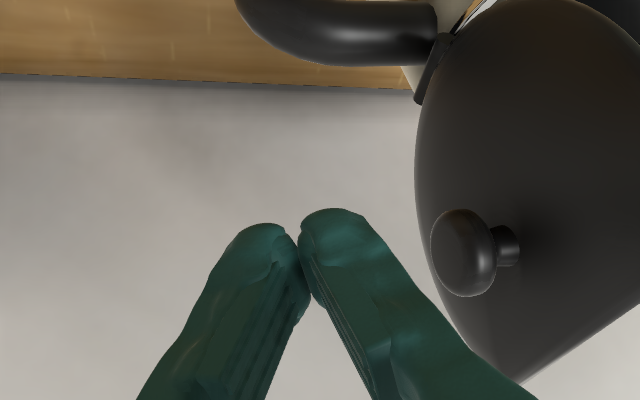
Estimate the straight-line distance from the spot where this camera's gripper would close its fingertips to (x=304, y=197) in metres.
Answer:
0.282

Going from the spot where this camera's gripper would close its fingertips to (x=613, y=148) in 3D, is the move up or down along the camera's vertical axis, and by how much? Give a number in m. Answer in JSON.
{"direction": "up", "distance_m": 0.023}

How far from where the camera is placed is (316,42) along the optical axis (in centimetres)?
18.6

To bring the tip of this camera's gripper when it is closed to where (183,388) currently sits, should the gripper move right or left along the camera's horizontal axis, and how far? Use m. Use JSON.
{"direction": "left", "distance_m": 0.019}

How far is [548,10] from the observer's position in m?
0.129

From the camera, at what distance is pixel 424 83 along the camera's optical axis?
19.3 cm

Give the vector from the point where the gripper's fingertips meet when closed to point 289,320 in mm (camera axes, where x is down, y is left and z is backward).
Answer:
(13, 3, 12)

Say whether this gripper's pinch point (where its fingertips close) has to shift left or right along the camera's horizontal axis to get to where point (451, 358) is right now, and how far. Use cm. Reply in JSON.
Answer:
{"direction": "right", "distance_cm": 2.3}

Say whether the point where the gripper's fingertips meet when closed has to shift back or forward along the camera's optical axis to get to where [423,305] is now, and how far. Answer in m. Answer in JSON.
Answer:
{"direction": "back", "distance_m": 0.034}

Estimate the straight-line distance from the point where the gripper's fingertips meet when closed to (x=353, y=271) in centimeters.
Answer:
2.6

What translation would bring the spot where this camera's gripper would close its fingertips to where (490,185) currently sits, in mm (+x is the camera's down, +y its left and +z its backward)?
(-16, -53, -28)

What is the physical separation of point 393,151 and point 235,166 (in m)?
0.135

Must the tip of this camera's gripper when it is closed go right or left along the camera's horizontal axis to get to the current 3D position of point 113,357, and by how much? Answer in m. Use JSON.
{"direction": "left", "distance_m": 0.118}

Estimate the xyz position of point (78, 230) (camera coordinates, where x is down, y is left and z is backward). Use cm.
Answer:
(2.1, 16.4, -35.6)

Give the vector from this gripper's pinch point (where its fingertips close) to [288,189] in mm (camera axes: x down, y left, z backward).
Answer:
(-20, 21, -283)

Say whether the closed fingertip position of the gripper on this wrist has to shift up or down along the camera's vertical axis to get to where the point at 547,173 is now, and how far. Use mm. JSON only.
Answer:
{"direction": "up", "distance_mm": 19}

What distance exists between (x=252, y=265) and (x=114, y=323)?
25.2cm

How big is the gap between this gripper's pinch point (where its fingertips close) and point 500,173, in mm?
62

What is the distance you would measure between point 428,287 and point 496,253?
24.5 cm

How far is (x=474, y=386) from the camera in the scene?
73 mm
